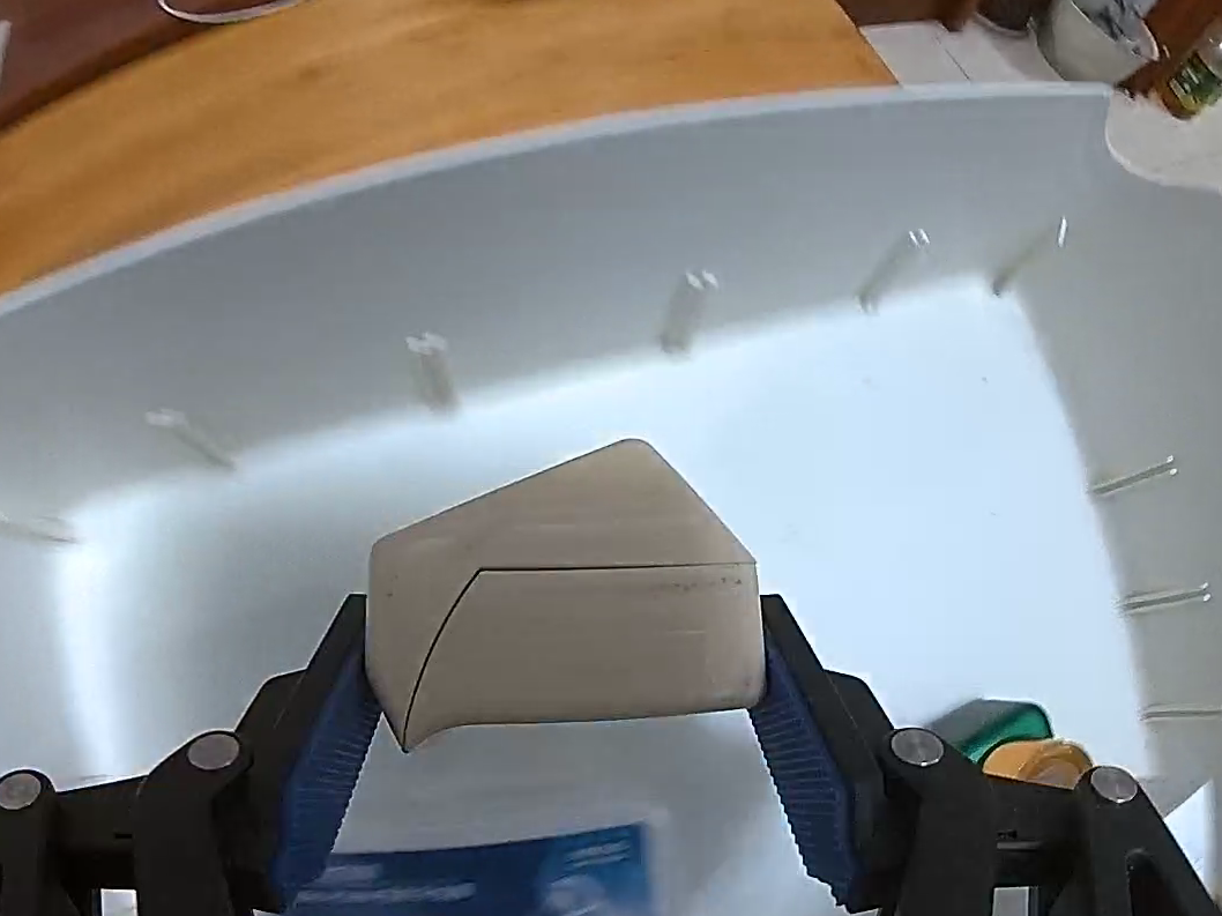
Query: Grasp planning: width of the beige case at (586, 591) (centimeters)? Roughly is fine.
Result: 4
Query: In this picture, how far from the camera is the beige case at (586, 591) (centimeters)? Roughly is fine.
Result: 10
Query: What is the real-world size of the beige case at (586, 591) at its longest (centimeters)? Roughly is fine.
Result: 6
